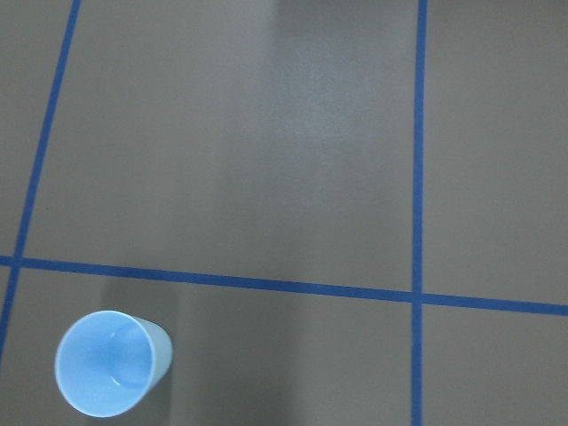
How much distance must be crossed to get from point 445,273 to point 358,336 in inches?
4.22

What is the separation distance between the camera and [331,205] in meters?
0.424

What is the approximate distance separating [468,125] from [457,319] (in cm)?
20.4

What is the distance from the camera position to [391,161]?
0.433 m

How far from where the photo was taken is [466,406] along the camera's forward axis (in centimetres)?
38.1

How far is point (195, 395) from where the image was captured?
0.387 m

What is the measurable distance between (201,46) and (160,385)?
1.192 ft

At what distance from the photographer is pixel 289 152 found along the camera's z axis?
0.437 m

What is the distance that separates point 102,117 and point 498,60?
444 mm

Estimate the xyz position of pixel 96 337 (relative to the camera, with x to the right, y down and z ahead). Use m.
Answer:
(-0.169, 0.113, 0.367)

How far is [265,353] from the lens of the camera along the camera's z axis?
0.394 metres

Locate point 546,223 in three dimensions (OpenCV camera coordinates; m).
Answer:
(0.268, 0.012, 0.417)

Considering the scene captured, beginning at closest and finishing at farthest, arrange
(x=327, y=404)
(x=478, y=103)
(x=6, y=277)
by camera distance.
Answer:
(x=327, y=404) → (x=6, y=277) → (x=478, y=103)

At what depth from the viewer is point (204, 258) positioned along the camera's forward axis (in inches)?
16.30

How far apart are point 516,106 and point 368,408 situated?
13.84 inches

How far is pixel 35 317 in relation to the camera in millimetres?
404

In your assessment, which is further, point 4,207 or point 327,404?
point 4,207

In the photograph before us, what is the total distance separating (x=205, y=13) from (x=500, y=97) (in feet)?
1.136

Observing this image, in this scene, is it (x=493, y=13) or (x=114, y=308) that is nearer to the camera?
(x=114, y=308)

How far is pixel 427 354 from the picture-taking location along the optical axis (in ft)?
1.285

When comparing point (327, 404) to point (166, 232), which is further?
point (166, 232)

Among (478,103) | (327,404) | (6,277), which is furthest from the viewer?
(478,103)

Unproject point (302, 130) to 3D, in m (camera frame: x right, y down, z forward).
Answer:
(0.019, -0.088, 0.443)
